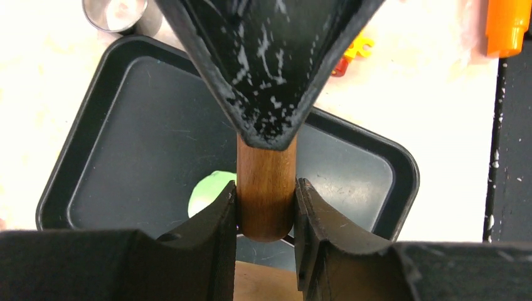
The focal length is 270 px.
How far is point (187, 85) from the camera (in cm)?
29.4
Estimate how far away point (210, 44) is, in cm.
5.9
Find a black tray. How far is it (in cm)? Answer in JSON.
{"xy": [152, 137], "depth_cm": 29.6}
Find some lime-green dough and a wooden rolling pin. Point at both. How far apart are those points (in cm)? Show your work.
Lime-green dough: at (209, 187), depth ≈ 26.9 cm
Wooden rolling pin: at (265, 166), depth ≈ 11.0 cm
Offset in the image plane ≈ 6.6 cm
Depth offset = 26.9 - 11.0 = 15.9 cm
Total distance = √(offset in the image plane² + depth offset²) = √(6.6² + 15.9²) = 17.2 cm
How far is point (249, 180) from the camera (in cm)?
11.3
